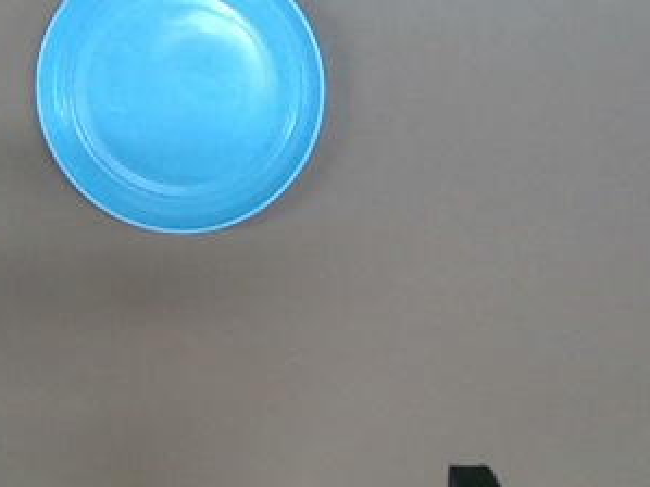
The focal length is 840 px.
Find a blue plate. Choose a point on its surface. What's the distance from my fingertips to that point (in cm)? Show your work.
Where the fingertips would meet: at (199, 483), depth ≈ 16.4 cm
Blue plate: at (183, 88), depth ≈ 59.6 cm
Ahead = object depth - fingertip depth = 59.6 - 16.4 = 43.2 cm
Right of the fingertips ≈ -4.0 cm
Down from the fingertips ≈ -12.3 cm
Straight-line distance = √(ahead² + right² + down²) = √(43.2² + (-4.0)² + (-12.3)²) = 45.1 cm
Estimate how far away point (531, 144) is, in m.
0.600
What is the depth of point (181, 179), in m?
0.606
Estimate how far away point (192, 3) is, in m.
0.585
